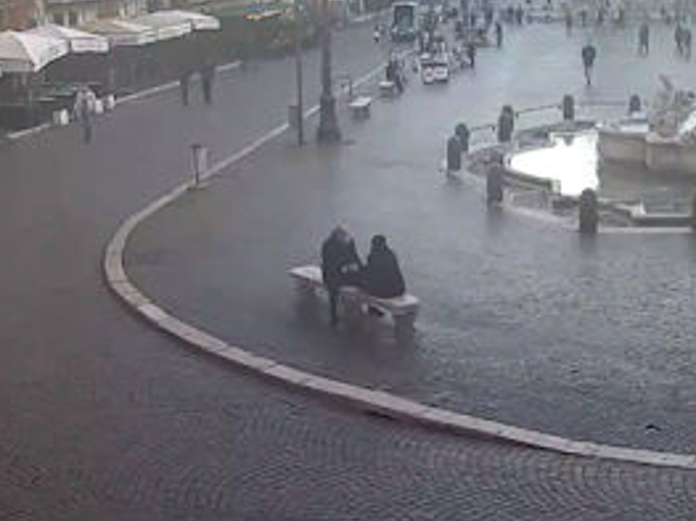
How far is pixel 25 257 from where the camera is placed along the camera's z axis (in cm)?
2076

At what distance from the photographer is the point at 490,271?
19602 millimetres

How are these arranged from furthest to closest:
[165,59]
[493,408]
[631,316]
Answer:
[165,59] → [631,316] → [493,408]

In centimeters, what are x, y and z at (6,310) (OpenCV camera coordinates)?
(-379, 55, 1758)

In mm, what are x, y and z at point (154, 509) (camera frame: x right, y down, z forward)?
(-1354, 1743, 11132)

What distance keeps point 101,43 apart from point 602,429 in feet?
98.7

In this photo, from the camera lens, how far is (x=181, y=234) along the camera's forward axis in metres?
22.4

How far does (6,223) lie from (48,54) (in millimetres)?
14718

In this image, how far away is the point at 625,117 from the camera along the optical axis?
37.6 m

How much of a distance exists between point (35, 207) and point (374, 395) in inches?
497

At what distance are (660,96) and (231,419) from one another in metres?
18.6

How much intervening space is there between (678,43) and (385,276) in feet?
161

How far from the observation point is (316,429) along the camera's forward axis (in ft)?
42.9

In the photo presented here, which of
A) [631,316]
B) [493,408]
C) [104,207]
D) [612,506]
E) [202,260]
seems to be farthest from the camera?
[104,207]

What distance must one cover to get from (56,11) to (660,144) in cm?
2389

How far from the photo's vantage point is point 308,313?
1718 centimetres

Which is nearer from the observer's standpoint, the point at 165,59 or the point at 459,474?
the point at 459,474

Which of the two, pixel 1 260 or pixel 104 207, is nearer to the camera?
pixel 1 260

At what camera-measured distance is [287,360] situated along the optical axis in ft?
49.5

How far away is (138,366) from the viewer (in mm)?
15134

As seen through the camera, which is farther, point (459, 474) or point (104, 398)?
point (104, 398)

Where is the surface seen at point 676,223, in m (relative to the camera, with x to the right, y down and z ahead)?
(4.82, -0.54, 22.90)

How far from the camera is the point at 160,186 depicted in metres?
27.5
